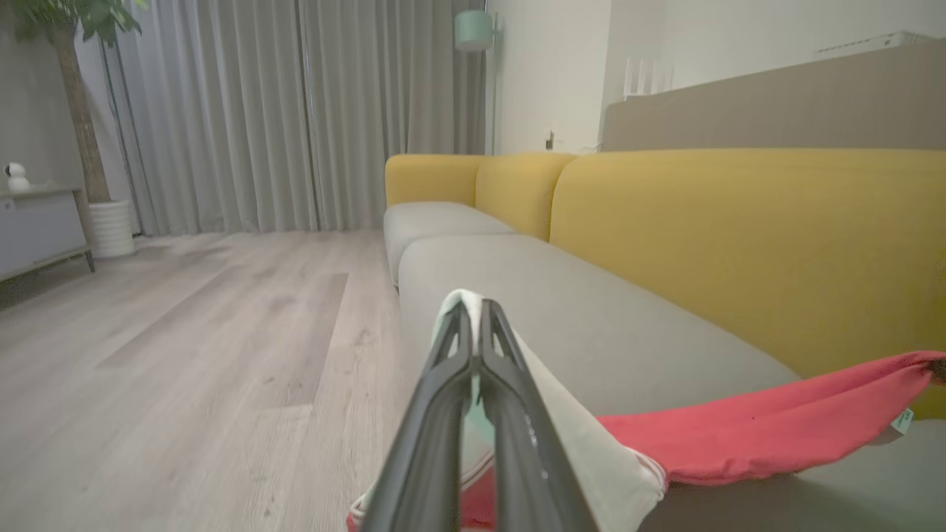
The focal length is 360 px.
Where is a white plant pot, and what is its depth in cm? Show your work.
Location: (113, 244)
Opposite edges: (108, 202), (114, 256)
Span in pixels = √((114 − 108)² + (256 − 202)²) = 54 px
Actual span ≈ 35.5 cm
Depth = focal length × actual span ÷ span in pixels = 360 × 35.5 ÷ 54 = 236.7 cm
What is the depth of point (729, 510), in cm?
29.5
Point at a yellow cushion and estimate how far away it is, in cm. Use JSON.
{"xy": [786, 239], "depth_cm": 59.5}
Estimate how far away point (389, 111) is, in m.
3.129
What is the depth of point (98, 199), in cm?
226.2
